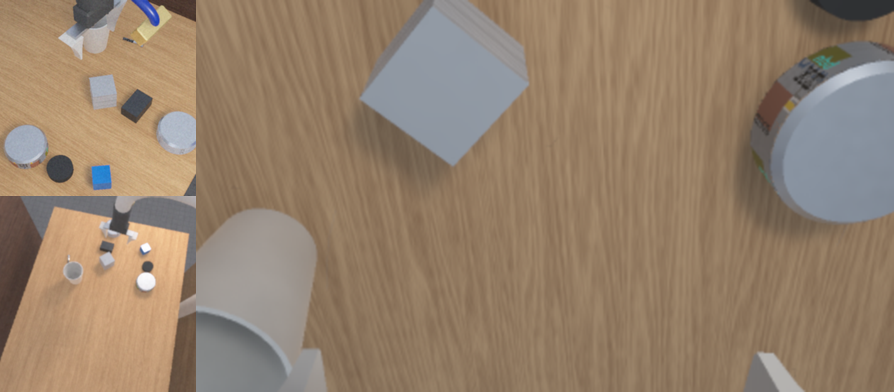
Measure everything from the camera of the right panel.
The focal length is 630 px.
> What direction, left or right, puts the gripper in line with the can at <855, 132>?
right
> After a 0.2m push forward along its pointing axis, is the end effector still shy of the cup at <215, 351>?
no
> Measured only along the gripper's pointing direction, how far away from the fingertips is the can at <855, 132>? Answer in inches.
6.9in
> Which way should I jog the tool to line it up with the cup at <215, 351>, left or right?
left
